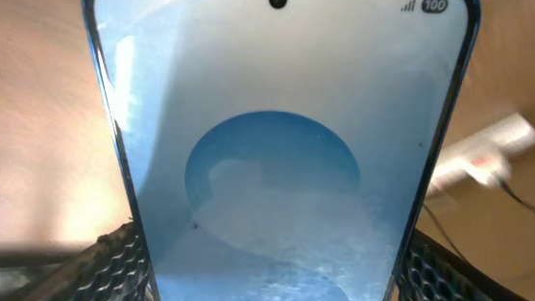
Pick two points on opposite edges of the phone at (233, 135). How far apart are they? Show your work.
Real size ≈ 7.5 cm
Edge pixels: (113, 132), (441, 141)
Size in pixels = √((441 - 113)² + (141 - 132)²) = 328 px
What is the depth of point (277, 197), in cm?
7.9
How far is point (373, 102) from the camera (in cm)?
6.6
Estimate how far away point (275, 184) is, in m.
0.08
